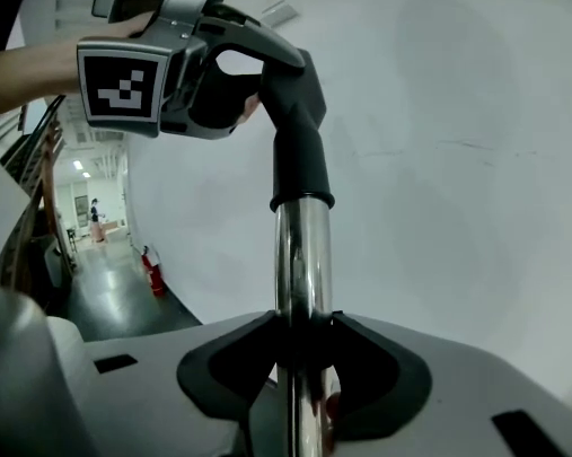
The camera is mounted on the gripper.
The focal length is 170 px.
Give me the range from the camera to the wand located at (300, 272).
approximately 9.6 cm

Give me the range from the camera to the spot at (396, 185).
approximately 22.9 cm

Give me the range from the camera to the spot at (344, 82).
approximately 23.3 cm

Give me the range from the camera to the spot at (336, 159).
approximately 27.9 cm

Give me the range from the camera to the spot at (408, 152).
approximately 20.5 cm

